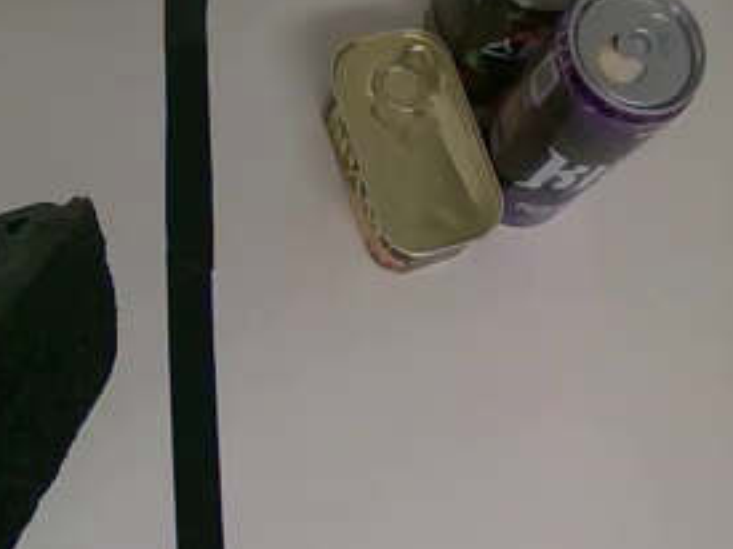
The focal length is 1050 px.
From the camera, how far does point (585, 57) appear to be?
0.36m

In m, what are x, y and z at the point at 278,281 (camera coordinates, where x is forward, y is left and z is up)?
(0.479, 0.037, -0.002)

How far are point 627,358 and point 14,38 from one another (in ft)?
1.03

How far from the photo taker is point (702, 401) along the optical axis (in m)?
0.50

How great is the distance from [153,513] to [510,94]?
0.728 feet

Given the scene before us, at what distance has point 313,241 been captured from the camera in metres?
0.49

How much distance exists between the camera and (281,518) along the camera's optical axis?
45.7 centimetres

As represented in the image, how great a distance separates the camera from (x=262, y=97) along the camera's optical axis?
0.50 m

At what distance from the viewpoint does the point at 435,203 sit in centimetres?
45.0

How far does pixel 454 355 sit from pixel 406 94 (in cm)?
12.0

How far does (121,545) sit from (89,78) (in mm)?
199

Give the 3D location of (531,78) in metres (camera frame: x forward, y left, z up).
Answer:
(0.399, -0.064, 0.076)

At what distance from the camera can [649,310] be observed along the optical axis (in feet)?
1.66

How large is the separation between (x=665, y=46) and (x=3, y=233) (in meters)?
0.31

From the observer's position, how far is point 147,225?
475mm

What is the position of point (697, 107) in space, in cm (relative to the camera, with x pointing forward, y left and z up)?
(53.8, -17.6, 8.8)

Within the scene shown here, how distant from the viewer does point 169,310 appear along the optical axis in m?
0.47

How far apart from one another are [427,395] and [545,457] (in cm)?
6.1
